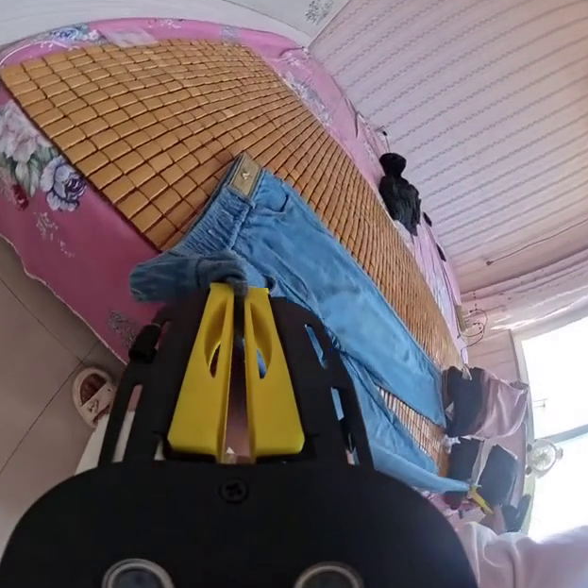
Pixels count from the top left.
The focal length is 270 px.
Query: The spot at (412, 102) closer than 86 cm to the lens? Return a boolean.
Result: false
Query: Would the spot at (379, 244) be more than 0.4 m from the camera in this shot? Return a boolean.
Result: true
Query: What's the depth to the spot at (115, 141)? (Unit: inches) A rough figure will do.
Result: roughly 10 in
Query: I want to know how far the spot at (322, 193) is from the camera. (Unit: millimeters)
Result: roughly 641 mm
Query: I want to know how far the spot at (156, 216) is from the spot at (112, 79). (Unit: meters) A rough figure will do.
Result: roughly 0.27 m
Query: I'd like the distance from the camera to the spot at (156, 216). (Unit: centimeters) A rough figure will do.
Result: roughly 28 cm
